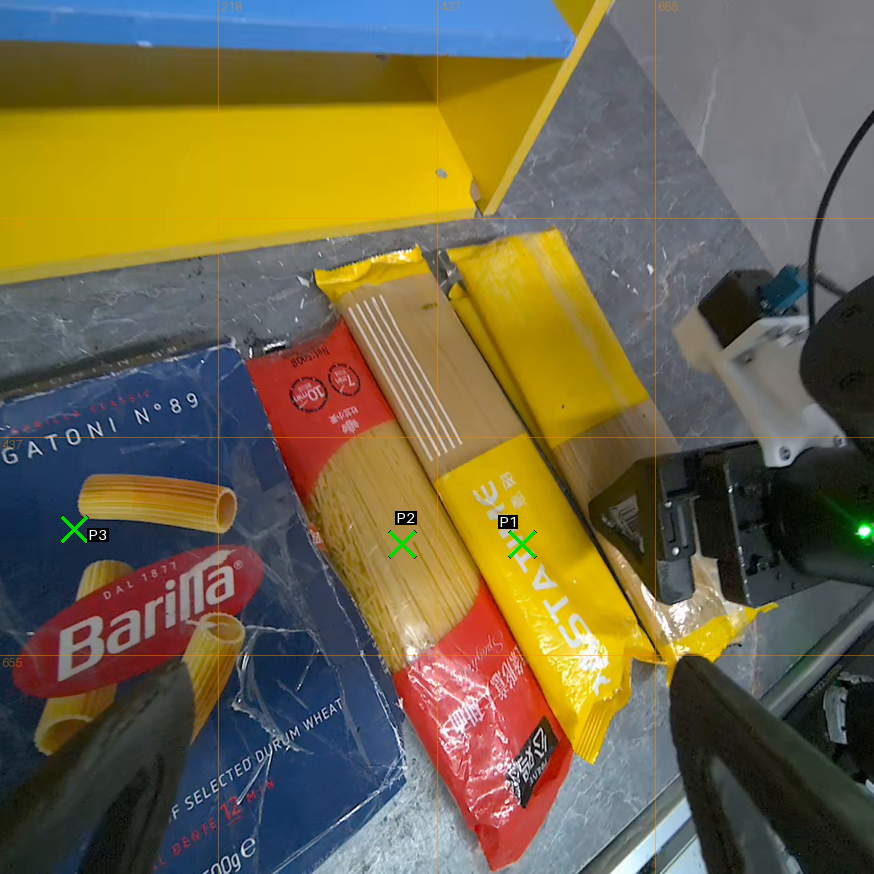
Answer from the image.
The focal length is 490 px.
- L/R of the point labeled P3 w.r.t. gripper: left
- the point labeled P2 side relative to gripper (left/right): left
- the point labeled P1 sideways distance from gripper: right: 2.2 inches
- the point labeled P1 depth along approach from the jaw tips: 6.5 inches
